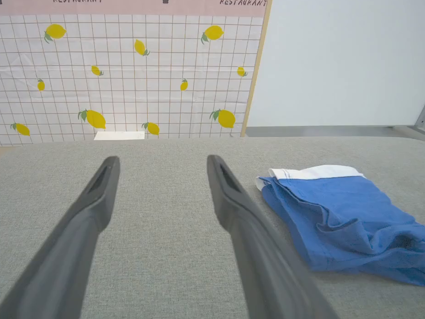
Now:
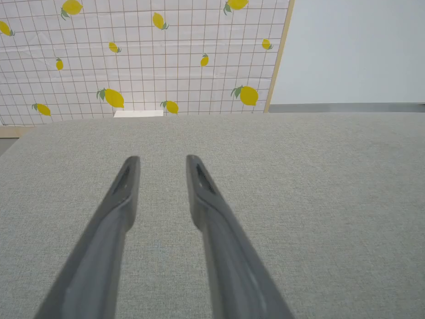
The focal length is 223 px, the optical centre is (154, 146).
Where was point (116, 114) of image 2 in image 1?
[97, 136]
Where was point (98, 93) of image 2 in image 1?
[80, 113]
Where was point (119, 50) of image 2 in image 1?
[101, 73]
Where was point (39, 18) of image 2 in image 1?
[23, 40]
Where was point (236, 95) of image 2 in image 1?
[215, 118]
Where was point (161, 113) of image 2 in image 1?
[142, 134]
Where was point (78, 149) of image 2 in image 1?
[54, 173]
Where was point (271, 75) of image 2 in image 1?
[246, 100]
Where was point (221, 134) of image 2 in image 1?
[196, 158]
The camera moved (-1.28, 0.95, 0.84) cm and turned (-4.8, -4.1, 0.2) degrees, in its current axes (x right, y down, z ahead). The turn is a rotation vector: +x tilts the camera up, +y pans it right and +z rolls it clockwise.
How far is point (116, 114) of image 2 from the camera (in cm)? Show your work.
In image 1: (97, 136)
Lens distortion: small
With the camera's turn undone = (97, 136) rotated by (4.8, 4.1, -0.2) degrees = (113, 118)
Shift in y = 118 − 114 = 4 px, too small to triangulate
Estimated depth ≈ 99.0 cm
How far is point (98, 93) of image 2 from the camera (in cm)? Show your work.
In image 1: (80, 113)
Lens distortion: small
With the camera's turn undone = (80, 113) rotated by (4.8, 4.1, -0.2) degrees = (96, 95)
Shift in x = 96 − 98 = -2 px, too small to triangulate
Estimated depth ≈ 95.8 cm
